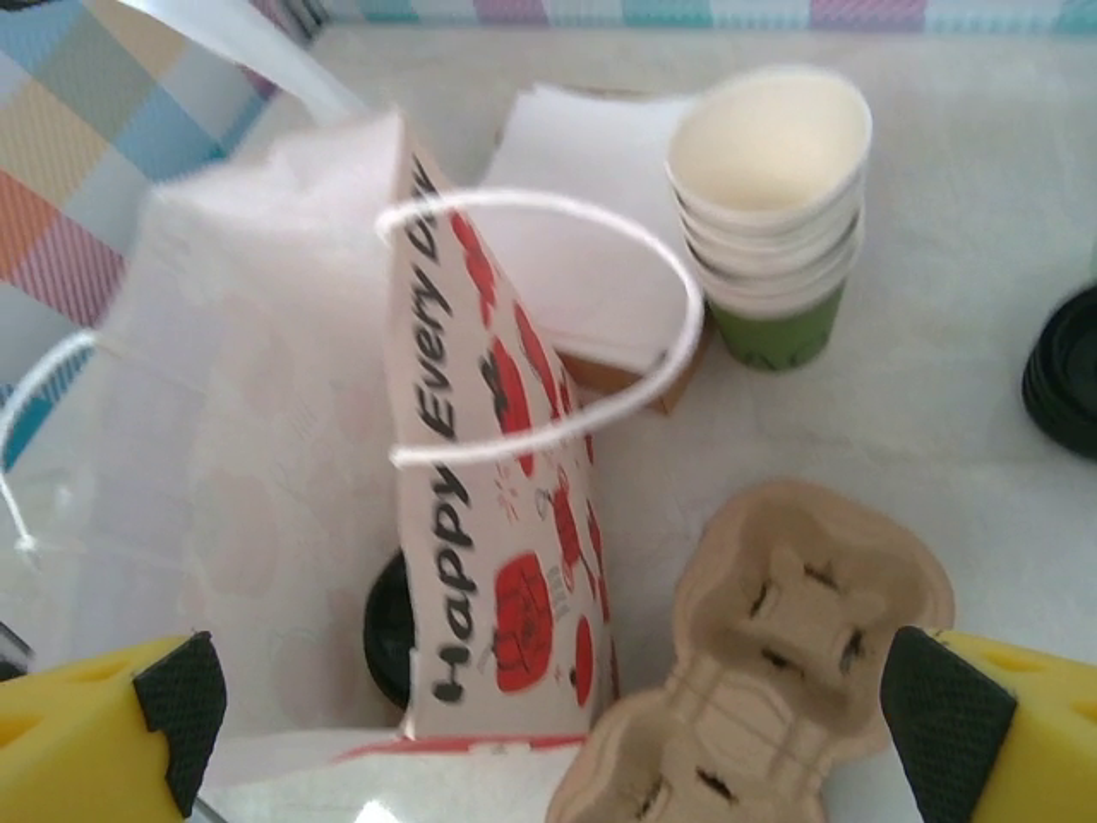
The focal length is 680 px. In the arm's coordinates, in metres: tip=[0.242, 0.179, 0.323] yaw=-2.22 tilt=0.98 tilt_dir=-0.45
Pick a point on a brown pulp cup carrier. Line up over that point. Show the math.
Brown pulp cup carrier: pixel (801, 583)
Where the gripper would land: (706, 738)
Error right in the image ≈ 0.052 m
Error up in the image ≈ 0.068 m
Image right, in the arm's axes = (cos(yaw), sin(yaw)) = (cos(-2.22), sin(-2.22)) = (-0.605, -0.797)
Image up, in the arm's axes = (-sin(yaw), cos(yaw)) = (0.797, -0.605)
Move = error right × image right + error up × image up = 0.052 × (-0.605, -0.797) + 0.068 × (0.797, -0.605) = (0.023, -0.083) m
New position = tip + move = (0.242, 0.179) + (0.023, -0.083) = (0.265, 0.096) m
Distance to move = √(0.023² + (-0.083)²) = 0.086 m
Already lined up (within 0.02 m)? 0.086 ≥ 0.02, so no
